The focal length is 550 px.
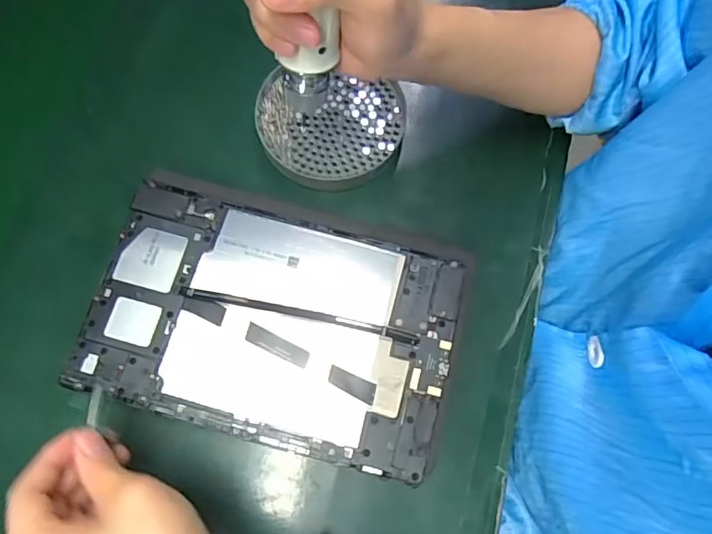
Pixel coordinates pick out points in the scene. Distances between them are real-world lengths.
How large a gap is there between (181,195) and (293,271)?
10.0cm

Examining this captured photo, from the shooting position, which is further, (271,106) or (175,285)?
(271,106)

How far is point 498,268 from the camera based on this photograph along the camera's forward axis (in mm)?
404

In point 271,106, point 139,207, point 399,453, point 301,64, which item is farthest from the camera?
point 271,106

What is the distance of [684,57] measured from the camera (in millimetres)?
319

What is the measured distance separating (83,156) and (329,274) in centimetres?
22.3

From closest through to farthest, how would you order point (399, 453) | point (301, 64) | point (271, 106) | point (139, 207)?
1. point (301, 64)
2. point (399, 453)
3. point (139, 207)
4. point (271, 106)

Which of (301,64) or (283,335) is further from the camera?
(283,335)

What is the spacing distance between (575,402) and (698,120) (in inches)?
6.99

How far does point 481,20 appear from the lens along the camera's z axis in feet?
1.076

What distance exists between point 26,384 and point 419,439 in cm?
26.5

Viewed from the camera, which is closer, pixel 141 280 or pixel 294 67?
pixel 294 67

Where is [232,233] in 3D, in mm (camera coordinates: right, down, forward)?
(-86, -23, 383)

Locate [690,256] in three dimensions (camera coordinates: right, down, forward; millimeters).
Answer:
(172, -5, 283)

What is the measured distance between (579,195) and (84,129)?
1.252 feet

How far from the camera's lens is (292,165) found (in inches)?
16.39

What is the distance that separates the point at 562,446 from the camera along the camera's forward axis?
1.039 ft

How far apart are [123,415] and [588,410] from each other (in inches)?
11.64

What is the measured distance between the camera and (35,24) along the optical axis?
1.560ft

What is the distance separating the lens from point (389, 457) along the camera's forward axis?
0.344 m

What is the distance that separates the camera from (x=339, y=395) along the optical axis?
0.357m

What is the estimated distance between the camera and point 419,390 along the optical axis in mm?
357

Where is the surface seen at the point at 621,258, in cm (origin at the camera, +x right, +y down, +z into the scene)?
(17.5, -0.6, 36.3)
